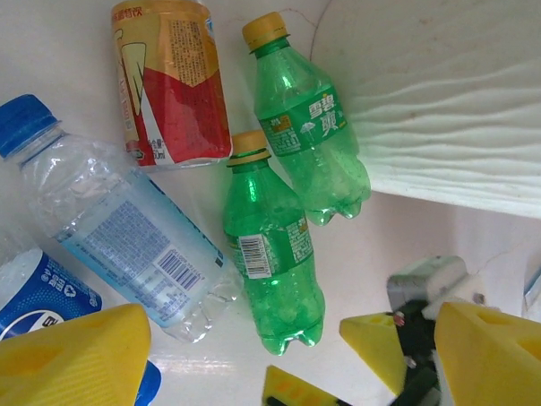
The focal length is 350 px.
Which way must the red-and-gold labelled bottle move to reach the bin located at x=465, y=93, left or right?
Right
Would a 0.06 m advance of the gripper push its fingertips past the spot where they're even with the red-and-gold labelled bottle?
No
